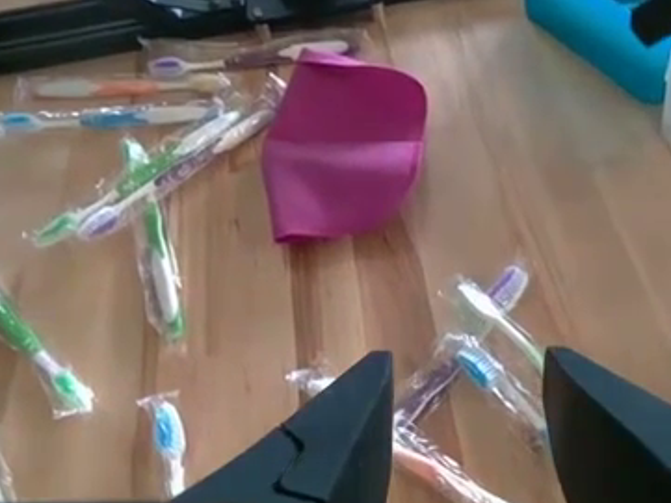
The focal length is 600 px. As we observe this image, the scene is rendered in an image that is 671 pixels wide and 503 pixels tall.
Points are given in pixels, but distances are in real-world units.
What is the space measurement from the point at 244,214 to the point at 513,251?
19.6cm

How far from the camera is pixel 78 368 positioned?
40.2 cm

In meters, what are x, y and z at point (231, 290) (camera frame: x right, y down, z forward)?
(-0.067, 0.026, 0.415)

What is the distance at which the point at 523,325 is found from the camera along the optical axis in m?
0.356

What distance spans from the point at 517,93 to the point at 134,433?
368mm

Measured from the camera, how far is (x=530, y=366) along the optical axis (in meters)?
0.334

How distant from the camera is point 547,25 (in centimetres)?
50.2

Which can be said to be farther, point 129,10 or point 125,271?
point 129,10

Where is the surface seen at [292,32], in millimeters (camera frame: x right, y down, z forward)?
(-36, -198, 558)

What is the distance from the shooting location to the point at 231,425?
0.360 meters

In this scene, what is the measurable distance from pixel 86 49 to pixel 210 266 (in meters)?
0.290

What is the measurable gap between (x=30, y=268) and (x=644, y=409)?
0.463m

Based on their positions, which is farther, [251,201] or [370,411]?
[251,201]

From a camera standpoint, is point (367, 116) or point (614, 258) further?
point (367, 116)

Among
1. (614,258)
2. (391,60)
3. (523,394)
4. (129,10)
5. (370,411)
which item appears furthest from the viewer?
(129,10)

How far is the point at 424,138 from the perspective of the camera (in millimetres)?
462

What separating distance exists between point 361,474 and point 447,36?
516mm

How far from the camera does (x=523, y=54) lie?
1.639 ft

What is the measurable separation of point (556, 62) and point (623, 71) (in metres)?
0.060

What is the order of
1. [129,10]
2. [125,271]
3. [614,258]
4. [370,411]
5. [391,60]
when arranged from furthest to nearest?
[129,10], [391,60], [125,271], [614,258], [370,411]

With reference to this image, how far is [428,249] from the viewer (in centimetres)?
40.3

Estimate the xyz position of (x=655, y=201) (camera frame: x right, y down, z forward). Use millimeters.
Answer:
(220, -35, 389)

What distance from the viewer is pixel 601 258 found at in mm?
373
